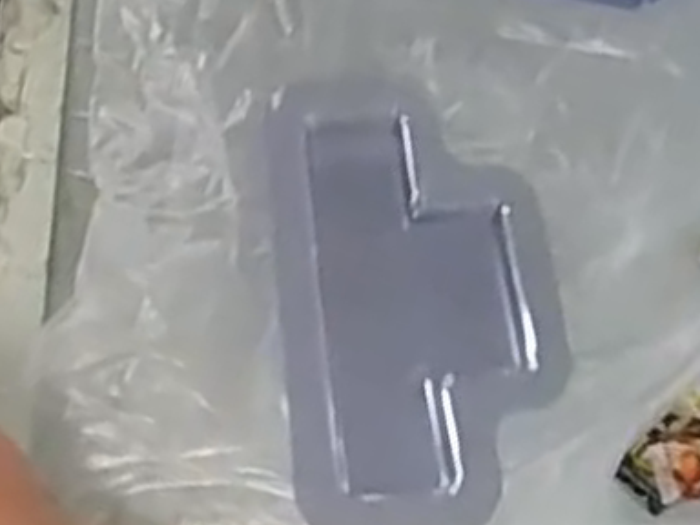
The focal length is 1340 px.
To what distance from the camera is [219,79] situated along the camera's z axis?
1.352 ft

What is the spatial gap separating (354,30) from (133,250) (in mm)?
115

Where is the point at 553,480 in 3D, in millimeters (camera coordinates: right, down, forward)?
(53, 58, 363)

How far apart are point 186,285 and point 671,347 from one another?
136mm

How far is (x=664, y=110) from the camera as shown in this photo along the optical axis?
1.414ft

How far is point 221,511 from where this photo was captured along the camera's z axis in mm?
354

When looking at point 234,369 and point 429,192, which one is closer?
point 234,369

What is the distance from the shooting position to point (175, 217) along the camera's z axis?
1.257ft

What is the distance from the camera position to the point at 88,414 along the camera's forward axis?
355 millimetres

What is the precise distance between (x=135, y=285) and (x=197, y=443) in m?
0.047

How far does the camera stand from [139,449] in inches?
14.00

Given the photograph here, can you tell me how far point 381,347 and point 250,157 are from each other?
0.072 metres

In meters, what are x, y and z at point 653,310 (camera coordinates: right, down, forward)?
(0.086, 0.014, 0.392)

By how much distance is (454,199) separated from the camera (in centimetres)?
40.2

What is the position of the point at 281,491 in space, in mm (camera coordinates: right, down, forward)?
(-18, 60, 356)

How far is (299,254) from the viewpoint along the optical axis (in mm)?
389

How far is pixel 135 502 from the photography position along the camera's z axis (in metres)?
0.354

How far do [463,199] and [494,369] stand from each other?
0.186 ft

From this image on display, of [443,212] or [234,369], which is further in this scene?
[443,212]

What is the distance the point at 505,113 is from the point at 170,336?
0.137 m
